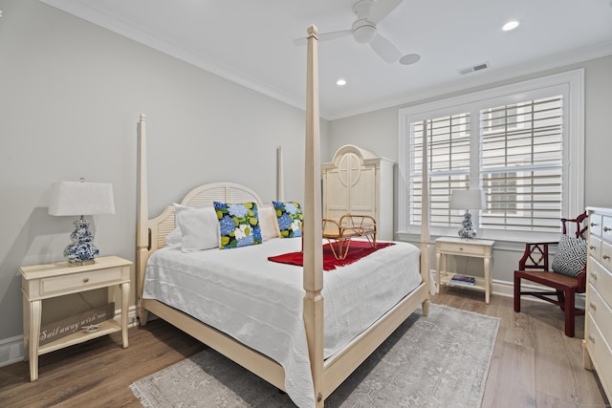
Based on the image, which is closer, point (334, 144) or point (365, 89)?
point (365, 89)

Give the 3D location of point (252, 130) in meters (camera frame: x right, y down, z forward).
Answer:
(-0.70, -0.96, 3.79)

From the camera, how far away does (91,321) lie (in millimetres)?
2215

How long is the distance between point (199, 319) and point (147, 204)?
51.3 inches

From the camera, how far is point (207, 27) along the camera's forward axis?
2631 millimetres

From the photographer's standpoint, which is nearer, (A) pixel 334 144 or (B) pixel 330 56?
(B) pixel 330 56

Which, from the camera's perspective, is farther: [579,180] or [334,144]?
[334,144]

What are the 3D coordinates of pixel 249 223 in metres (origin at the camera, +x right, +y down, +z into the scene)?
(-0.57, 0.19, 2.88)

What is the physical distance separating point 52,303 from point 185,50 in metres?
2.58

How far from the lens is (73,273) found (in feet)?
6.56

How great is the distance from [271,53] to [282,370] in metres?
2.96

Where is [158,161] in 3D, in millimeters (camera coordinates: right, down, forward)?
(-1449, -413, 2836)

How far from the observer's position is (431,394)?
172 centimetres

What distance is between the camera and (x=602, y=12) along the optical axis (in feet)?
7.88

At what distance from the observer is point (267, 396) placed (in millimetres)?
1699

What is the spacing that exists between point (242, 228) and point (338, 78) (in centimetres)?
228

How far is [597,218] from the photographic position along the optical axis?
1.82m

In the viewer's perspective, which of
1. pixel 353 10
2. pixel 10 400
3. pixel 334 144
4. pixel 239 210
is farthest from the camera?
pixel 334 144

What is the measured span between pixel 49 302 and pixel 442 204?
4300mm

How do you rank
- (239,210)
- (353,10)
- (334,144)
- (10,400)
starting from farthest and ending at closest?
1. (334,144)
2. (239,210)
3. (353,10)
4. (10,400)

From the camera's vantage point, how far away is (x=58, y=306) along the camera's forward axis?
2250 millimetres

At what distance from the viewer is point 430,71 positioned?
11.4 feet

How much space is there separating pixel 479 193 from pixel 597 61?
1704 millimetres
